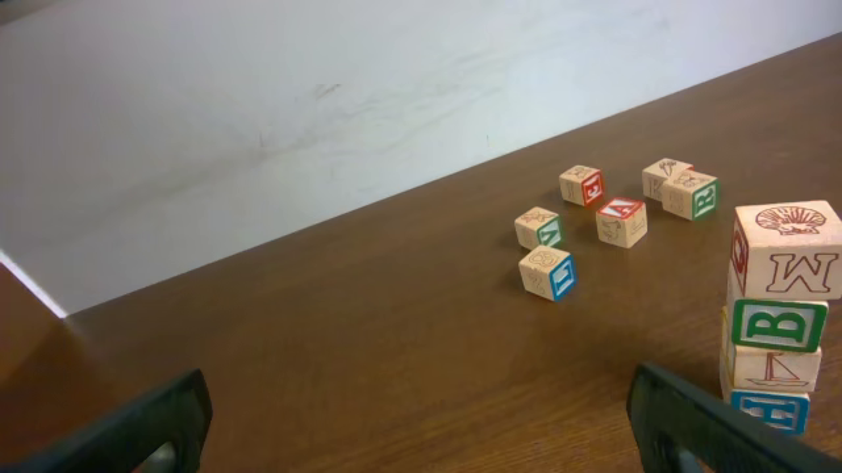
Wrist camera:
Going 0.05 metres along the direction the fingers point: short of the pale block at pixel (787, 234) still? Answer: yes
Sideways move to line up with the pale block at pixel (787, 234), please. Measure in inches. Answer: Just about 6 inches right.
